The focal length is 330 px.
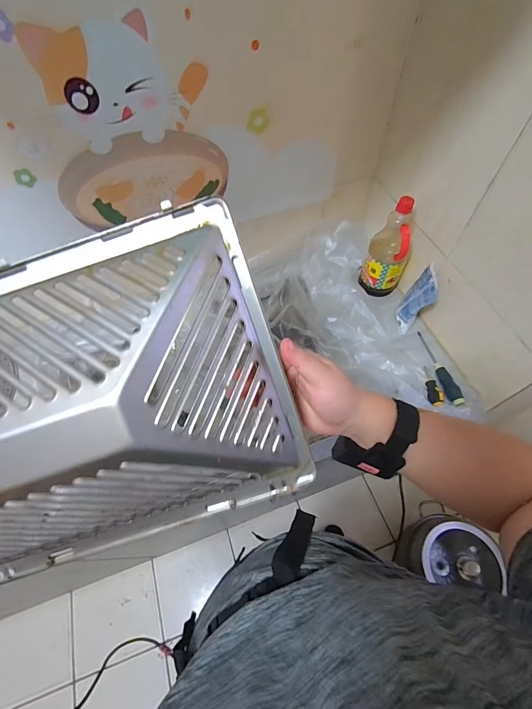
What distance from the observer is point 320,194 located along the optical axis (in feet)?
2.902

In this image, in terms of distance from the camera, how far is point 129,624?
1.155 meters

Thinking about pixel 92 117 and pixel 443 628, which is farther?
pixel 92 117

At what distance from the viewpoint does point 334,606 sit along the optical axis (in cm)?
28.4

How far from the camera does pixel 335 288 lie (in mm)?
890

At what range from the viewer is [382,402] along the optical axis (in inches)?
13.06

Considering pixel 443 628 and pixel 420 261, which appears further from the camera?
pixel 420 261

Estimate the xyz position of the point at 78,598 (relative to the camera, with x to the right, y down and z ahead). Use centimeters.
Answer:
(-67.2, 87.3, 116.7)

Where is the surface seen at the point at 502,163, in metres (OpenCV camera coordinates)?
(0.397, -0.321, 0.546)

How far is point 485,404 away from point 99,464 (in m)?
0.810

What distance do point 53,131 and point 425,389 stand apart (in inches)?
34.95

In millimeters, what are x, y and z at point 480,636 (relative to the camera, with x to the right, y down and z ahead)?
(137, 181, 208)

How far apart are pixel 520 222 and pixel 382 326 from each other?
35.2 centimetres

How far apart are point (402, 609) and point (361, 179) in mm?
943

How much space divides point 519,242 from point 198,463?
639 mm

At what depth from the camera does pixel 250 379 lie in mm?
306

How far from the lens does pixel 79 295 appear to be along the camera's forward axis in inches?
10.91

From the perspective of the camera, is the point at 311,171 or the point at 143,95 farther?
the point at 311,171

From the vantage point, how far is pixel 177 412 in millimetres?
267

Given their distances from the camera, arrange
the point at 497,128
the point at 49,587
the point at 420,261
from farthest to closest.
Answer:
1. the point at 49,587
2. the point at 420,261
3. the point at 497,128

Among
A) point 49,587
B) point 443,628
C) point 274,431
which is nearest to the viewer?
point 443,628

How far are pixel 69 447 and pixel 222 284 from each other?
0.179m

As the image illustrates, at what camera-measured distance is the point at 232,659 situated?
0.948ft
